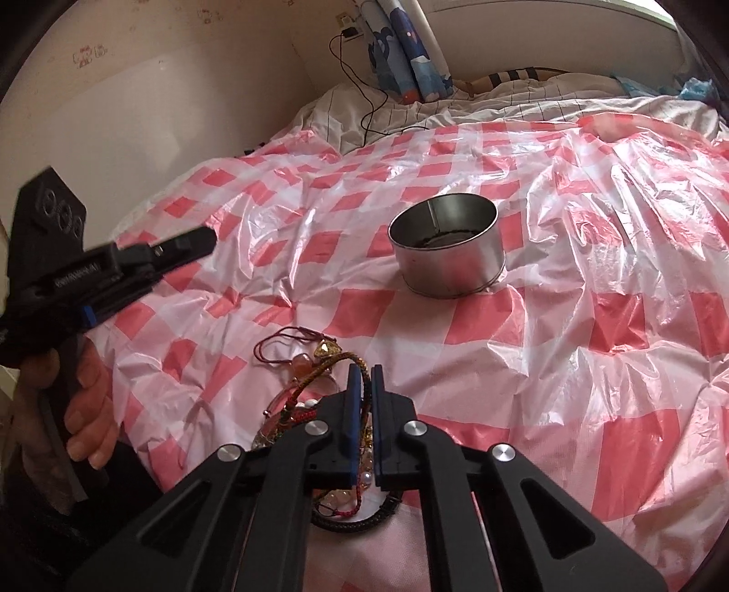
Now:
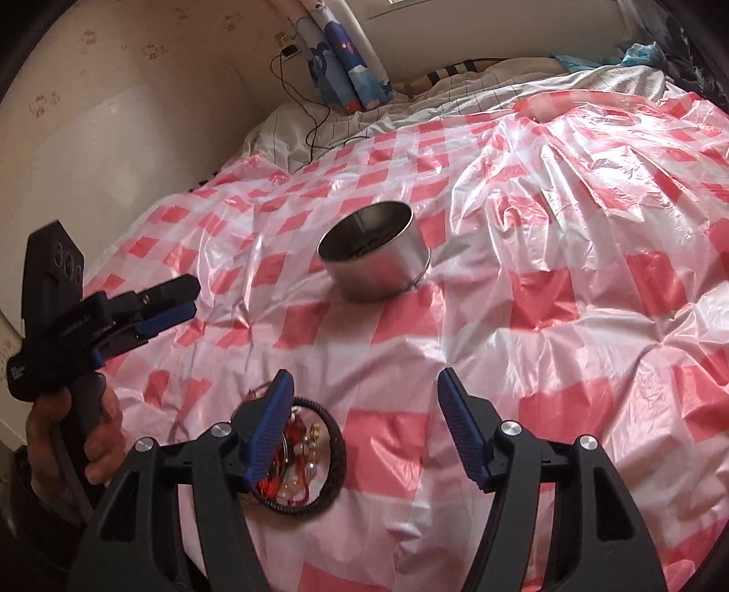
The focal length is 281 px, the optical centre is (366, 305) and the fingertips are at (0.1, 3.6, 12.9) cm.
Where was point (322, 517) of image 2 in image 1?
[375, 535]
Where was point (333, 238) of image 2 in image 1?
[403, 223]
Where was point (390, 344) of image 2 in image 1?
[468, 348]
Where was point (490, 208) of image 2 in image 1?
[568, 219]
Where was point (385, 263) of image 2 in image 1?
[464, 258]
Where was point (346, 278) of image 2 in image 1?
[418, 268]
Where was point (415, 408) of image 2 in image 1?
[494, 422]
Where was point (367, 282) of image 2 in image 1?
[441, 275]
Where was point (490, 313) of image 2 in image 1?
[574, 330]
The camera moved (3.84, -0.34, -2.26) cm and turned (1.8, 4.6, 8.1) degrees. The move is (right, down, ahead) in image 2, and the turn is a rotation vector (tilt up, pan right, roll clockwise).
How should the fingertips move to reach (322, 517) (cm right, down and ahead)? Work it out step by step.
Same point in image 1: (375, 535)
Lens distortion: too large to triangulate
Depth by eye ~ 12.5 cm
Right of the camera ~ -2.5 cm
Down from the camera ~ 12.1 cm
From the fingertips = (right, down, depth) - fingertips = (-2.5, 12.1, 12.5) - (0.1, 3.6, 12.9) = (-2.6, 8.5, -0.4) cm
Between the fingers? no
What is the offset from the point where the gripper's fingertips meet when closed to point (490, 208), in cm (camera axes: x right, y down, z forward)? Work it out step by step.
Same point in image 1: (568, 219)
Lens distortion: too large to triangulate
Depth by eye ~ 24.7 cm
Right of the camera ~ 12.3 cm
Down from the camera ~ -9.7 cm
From the fingertips = (right, down, depth) - fingertips = (12.3, -9.7, 24.7) - (0.1, 3.6, 12.9) = (12.2, -13.3, 11.8) cm
Between the fingers? no
